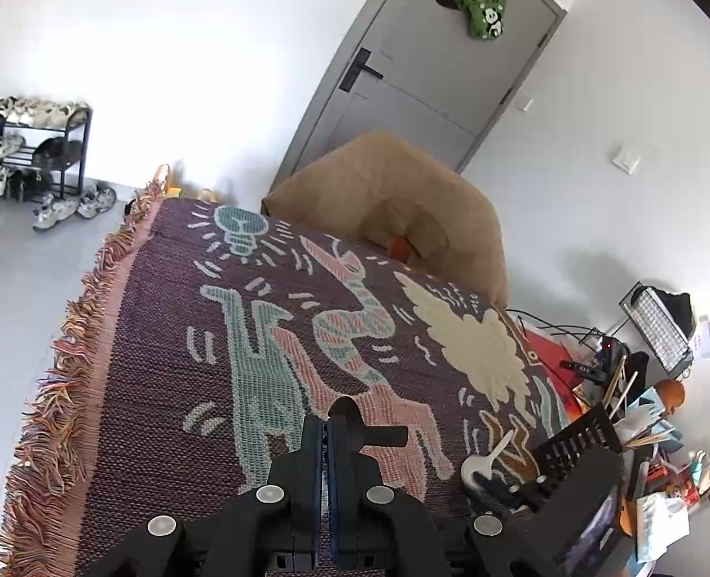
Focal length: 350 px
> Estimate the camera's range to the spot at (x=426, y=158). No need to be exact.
76 cm
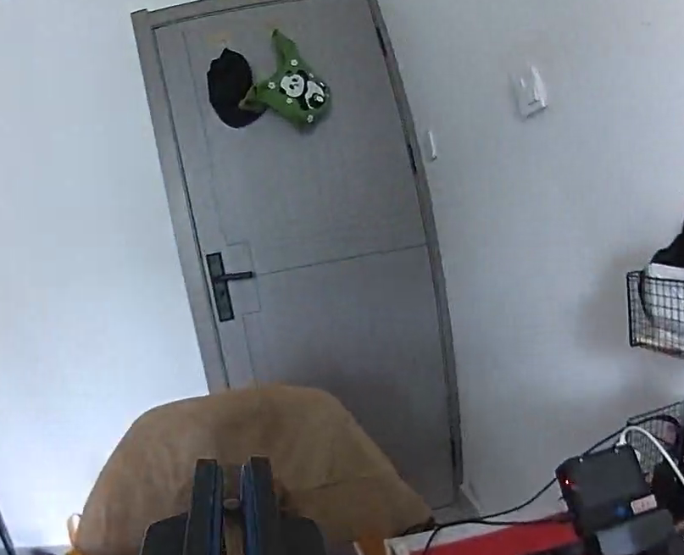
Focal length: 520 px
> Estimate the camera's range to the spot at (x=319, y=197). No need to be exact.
180 cm
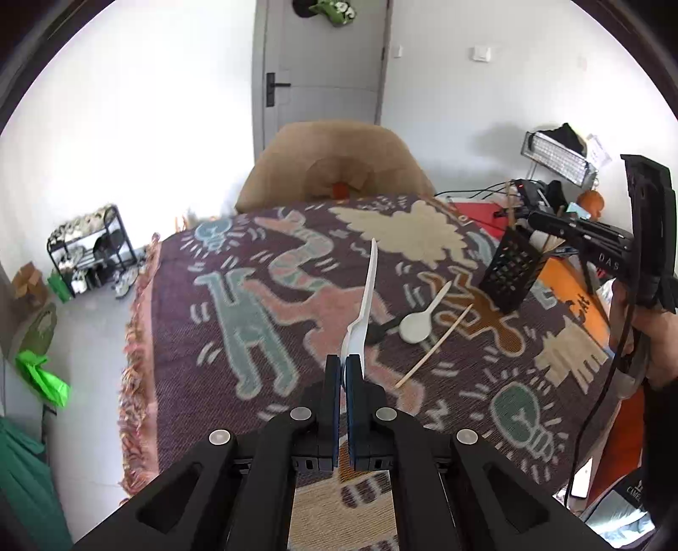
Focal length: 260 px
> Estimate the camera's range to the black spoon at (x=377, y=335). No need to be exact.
32 cm
